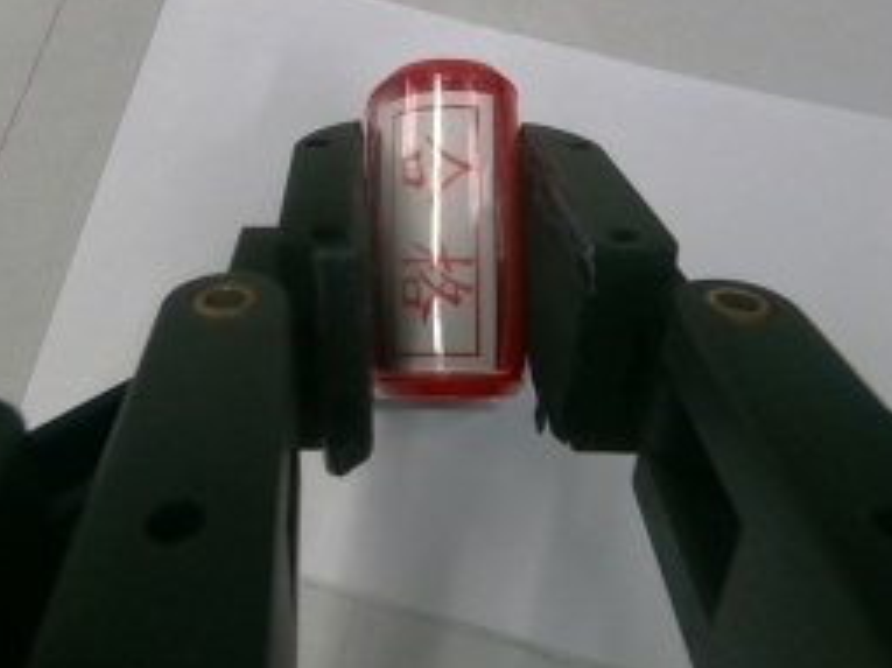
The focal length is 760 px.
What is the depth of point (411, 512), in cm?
12.8
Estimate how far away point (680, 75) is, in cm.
14.7
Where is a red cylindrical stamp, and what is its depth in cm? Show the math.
Position in the image: (446, 239)
Edge pixels: (441, 60), (446, 396)
Span in pixels = √((446 − 441)² + (396 − 60)²) = 336 px
Real span ≈ 4.6 cm
Depth = focal length × real span ÷ span in pixels = 760 × 4.6 ÷ 336 = 10.4 cm
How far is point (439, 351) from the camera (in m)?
0.102
